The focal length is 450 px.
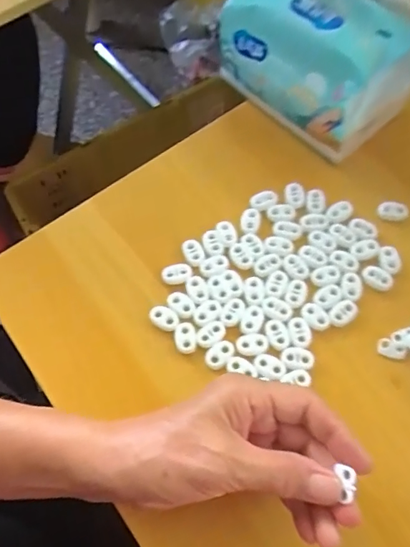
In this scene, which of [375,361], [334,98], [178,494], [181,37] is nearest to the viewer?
[178,494]

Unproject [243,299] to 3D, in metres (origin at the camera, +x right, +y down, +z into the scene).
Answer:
(0.028, 0.019, 0.331)

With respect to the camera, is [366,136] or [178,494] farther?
[366,136]

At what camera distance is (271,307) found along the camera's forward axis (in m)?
0.327

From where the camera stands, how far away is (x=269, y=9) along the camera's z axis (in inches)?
13.76

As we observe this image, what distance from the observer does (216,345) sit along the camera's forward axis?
317 millimetres

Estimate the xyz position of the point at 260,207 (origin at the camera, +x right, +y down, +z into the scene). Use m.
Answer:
(0.044, -0.053, 0.364)

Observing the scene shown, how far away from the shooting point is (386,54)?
13.04 inches

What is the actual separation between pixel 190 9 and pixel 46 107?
42.9 cm

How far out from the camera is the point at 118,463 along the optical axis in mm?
235

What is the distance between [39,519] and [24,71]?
1.942 feet

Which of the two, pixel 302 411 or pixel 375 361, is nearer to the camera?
pixel 302 411

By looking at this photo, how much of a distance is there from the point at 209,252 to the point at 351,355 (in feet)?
0.419

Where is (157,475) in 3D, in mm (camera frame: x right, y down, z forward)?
(-25, 105, 228)

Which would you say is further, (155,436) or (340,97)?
(340,97)

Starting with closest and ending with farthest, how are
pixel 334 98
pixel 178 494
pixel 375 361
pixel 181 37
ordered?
pixel 178 494, pixel 375 361, pixel 334 98, pixel 181 37

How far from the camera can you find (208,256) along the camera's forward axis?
34.7 centimetres

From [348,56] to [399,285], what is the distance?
0.167 meters

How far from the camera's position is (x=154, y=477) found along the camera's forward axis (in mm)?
228

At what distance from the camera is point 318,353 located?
31.5 cm

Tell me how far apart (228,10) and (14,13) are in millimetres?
255

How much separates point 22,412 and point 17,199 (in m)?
0.597

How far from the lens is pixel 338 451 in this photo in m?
0.241
